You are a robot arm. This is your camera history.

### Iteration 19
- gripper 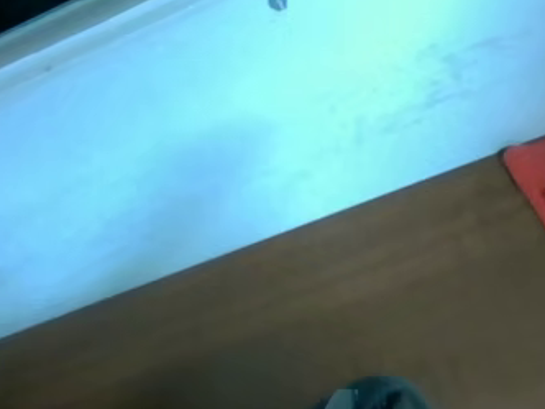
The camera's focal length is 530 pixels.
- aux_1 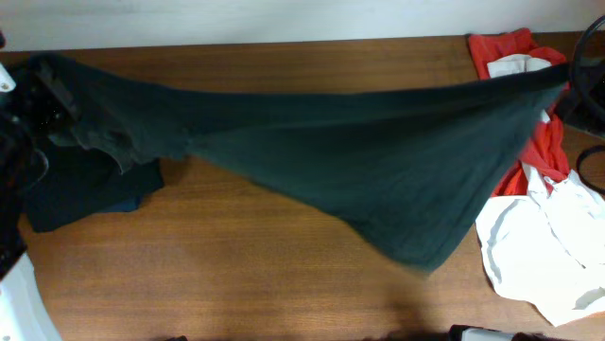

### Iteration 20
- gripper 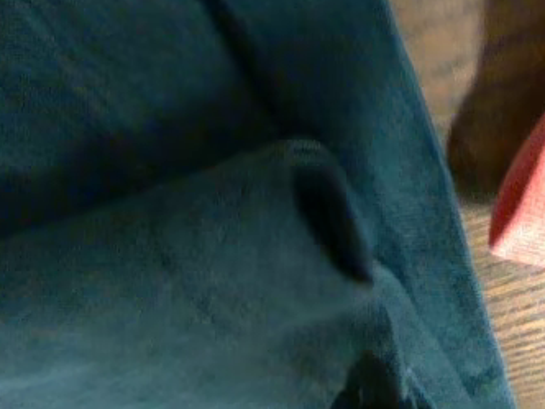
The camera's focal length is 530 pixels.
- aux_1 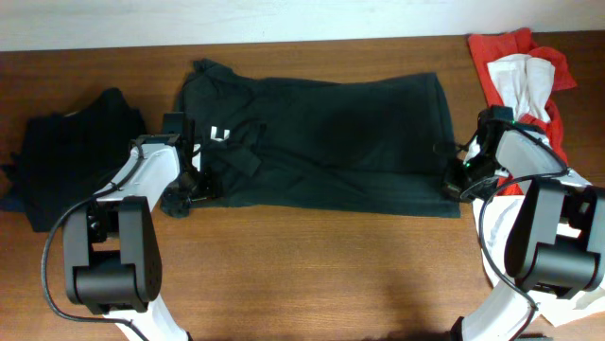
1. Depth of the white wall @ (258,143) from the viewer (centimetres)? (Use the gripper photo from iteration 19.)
67.5
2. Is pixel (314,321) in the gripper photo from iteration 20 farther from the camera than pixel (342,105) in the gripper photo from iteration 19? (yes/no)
no
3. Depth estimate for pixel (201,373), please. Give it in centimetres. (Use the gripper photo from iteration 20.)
10.2
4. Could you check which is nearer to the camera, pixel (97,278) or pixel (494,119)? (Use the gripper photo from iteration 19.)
pixel (494,119)
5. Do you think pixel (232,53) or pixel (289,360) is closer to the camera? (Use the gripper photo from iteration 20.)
pixel (232,53)
